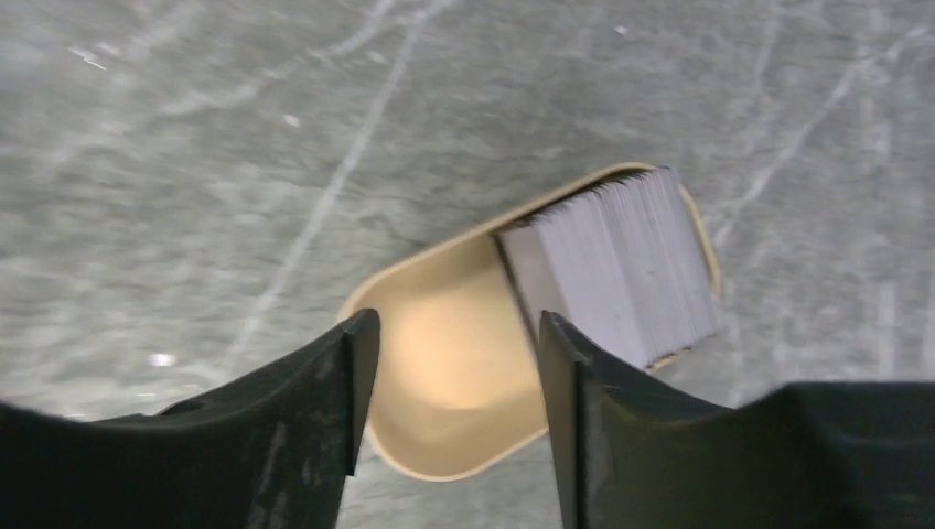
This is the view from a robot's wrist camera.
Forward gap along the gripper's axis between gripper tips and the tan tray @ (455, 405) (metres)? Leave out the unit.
0.026

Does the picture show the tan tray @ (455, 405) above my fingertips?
no

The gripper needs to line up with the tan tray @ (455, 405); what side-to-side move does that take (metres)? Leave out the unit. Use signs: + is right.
-0.005

